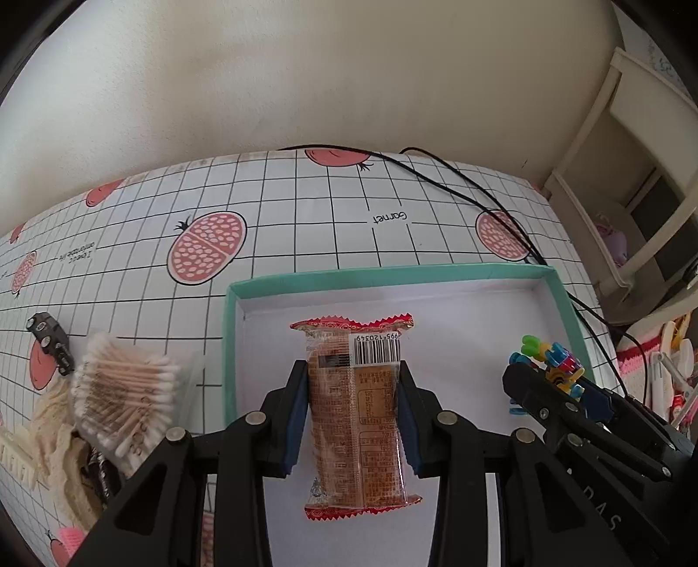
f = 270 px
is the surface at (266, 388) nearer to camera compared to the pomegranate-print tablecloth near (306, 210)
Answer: Yes.
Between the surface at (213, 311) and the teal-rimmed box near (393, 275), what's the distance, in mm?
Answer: 113 millimeters.
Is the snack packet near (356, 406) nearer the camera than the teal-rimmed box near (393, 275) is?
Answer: Yes.
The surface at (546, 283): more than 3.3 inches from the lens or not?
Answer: Yes.
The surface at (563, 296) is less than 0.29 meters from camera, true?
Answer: Yes.
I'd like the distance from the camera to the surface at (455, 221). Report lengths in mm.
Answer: 213 millimeters.
